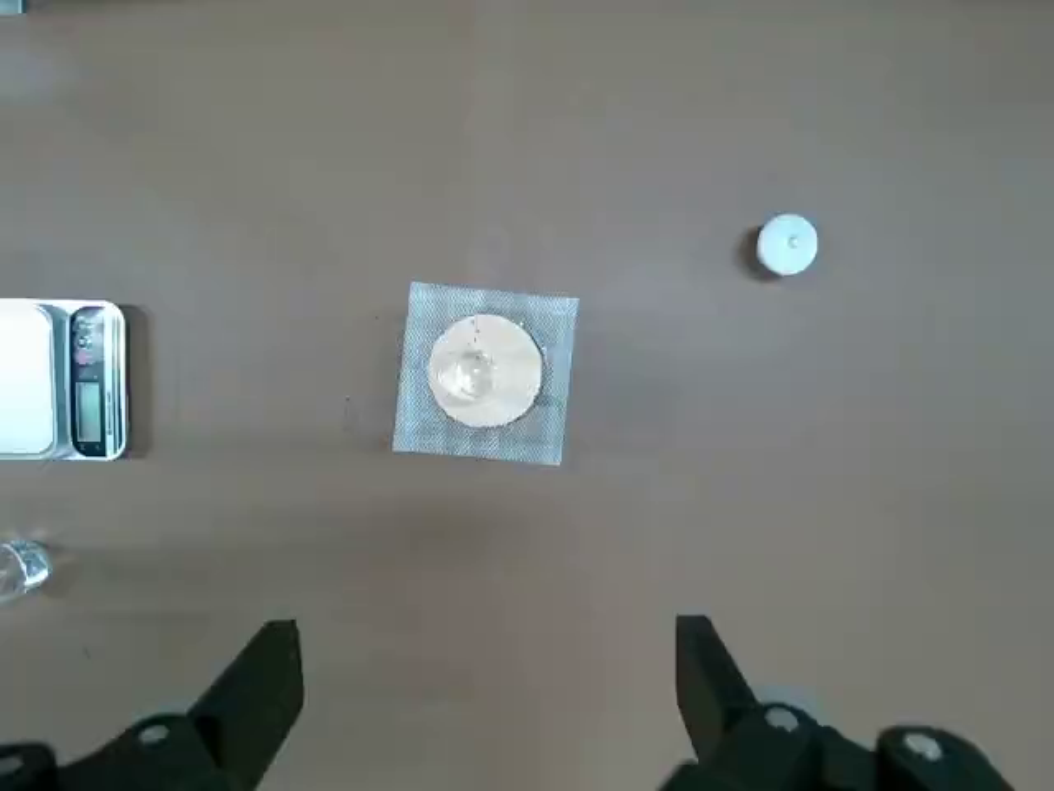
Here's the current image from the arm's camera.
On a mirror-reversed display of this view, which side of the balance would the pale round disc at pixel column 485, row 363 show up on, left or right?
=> left
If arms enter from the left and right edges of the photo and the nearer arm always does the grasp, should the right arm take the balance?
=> no
